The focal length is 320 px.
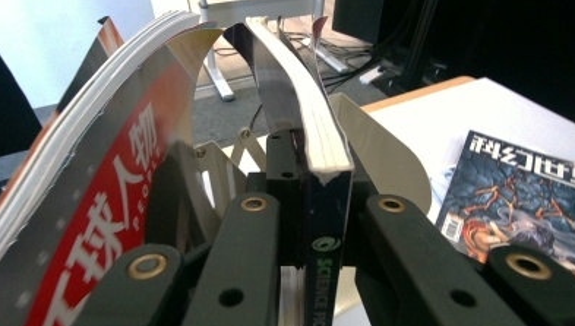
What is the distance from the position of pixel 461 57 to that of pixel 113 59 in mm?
1879

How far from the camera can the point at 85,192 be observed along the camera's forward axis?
0.343 ft

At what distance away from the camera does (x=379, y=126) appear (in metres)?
0.282

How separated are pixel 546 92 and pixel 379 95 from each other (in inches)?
30.37

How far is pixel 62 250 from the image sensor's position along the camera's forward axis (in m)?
0.091

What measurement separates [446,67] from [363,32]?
1.889ft

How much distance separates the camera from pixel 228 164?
292 millimetres

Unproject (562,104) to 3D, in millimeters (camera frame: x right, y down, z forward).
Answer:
(1073, -228, 1241)

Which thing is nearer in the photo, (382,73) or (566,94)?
(566,94)

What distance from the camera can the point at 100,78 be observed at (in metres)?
0.124

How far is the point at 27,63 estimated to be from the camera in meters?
1.378

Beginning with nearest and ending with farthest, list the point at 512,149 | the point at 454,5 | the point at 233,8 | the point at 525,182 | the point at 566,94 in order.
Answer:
the point at 525,182
the point at 512,149
the point at 566,94
the point at 454,5
the point at 233,8

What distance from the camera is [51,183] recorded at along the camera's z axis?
0.290 feet

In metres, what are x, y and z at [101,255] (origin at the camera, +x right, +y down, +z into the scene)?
(-0.066, 0.033, 0.111)

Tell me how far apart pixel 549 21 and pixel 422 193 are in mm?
1436

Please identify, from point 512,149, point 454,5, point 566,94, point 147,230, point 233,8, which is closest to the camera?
point 147,230

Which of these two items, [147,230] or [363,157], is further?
[363,157]

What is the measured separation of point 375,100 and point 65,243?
186.3cm

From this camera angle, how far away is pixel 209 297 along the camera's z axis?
0.164 feet

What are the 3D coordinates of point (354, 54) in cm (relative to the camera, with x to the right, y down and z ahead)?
(47.2, -76.1, 222.5)

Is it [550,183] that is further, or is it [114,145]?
[550,183]

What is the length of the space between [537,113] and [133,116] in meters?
0.720

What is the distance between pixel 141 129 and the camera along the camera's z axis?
0.149 metres
